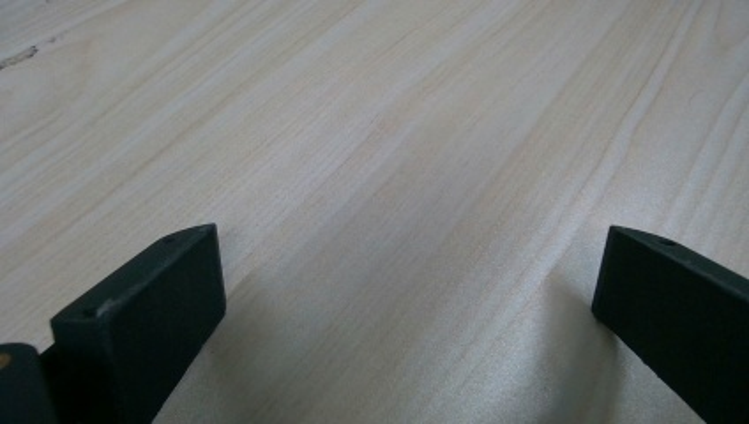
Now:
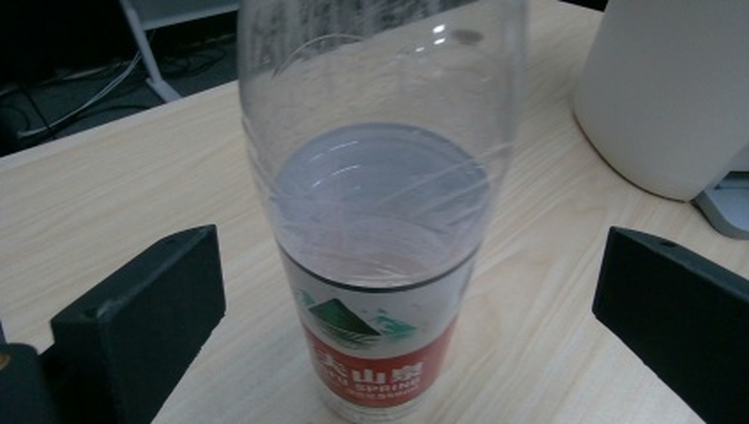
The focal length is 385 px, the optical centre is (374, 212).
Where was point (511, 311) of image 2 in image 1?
[118, 59]
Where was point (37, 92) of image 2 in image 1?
out of view
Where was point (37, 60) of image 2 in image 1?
out of view
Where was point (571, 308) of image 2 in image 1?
[223, 45]
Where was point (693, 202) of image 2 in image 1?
out of view
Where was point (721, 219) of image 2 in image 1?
out of view
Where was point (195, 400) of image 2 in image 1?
out of view
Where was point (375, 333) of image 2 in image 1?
out of view
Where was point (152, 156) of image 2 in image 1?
out of view
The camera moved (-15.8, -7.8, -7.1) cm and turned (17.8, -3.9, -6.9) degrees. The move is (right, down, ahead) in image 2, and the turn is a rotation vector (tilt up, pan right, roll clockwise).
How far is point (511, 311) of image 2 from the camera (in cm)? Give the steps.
Match in image 1: (118, 59)
Lens distortion: small
Corrected for the turn = (118, 59) rotated by (-17.8, 3.9, 6.9) degrees = (183, 165)
Disparity in x = 183 - 511 = -328 px
Pixels from centre = 183 - 374 = -191 px
Depth = (focal length * move right - pixels from centre * move ahead) / disparity = (385 * (-15.8) - (-191) * (-7.1)) / (-328) = (-6083 - 1356.1) / (-328) = -7439.1 / (-328) = 22.7 cm
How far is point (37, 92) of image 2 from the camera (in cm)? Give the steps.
Match in image 1: out of view, so can't triangulate
Estimated depth ~ 172.5 cm
